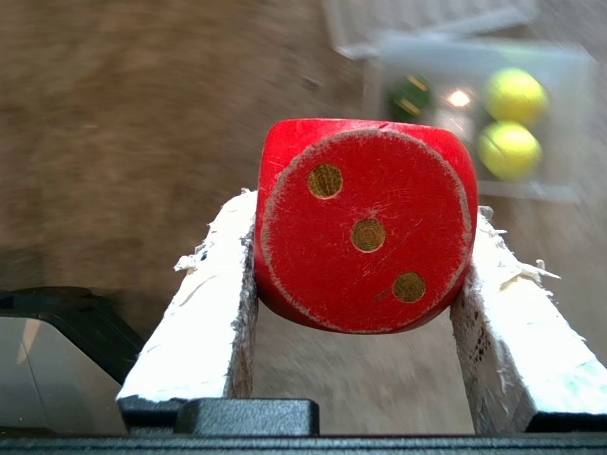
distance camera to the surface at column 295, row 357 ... 57 cm.
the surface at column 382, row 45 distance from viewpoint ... 52 cm.
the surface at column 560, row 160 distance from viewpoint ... 50 cm.
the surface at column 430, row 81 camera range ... 55 cm.
